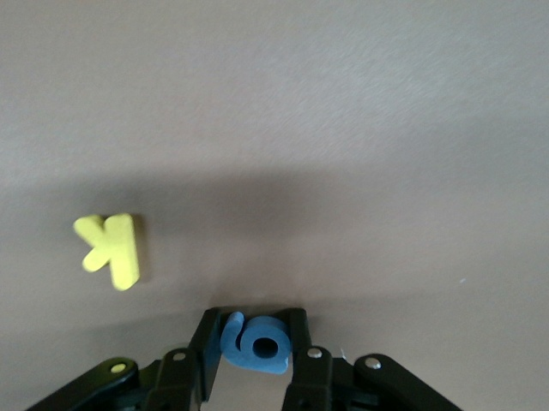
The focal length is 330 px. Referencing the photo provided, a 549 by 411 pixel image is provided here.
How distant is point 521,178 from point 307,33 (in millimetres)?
110

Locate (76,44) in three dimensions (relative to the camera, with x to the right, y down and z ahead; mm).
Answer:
(-83, -67, 136)

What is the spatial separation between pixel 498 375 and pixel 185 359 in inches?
5.81

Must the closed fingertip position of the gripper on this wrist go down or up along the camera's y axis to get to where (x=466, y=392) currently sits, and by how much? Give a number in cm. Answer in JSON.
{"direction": "down", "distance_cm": 3.1}

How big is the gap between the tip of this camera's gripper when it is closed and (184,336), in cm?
3.3

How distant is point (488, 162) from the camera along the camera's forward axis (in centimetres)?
14.1

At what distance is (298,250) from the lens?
0.149m

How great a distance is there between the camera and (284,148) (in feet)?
0.465

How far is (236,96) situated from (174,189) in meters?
0.048

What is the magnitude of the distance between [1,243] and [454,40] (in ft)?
0.708

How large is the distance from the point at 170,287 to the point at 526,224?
0.162m

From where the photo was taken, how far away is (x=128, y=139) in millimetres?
142

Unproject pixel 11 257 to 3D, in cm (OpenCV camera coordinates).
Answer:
(-12.2, 2.3, 15.1)

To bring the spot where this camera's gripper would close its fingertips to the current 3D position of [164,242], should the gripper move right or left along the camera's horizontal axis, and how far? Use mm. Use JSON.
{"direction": "left", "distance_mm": 40}

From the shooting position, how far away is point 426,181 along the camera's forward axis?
143 mm

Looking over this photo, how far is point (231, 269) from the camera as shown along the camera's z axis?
15.1 cm

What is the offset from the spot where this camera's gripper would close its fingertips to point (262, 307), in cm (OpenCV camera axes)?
(0.5, -1.3, -1.0)

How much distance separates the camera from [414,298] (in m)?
0.152

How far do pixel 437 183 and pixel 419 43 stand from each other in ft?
0.192

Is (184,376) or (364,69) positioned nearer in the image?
(184,376)

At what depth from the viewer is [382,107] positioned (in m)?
0.138

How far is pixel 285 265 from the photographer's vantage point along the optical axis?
0.150m

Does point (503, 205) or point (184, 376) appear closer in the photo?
point (184, 376)

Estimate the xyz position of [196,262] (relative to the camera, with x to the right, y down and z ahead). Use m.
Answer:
(-0.036, 0.025, 0.150)
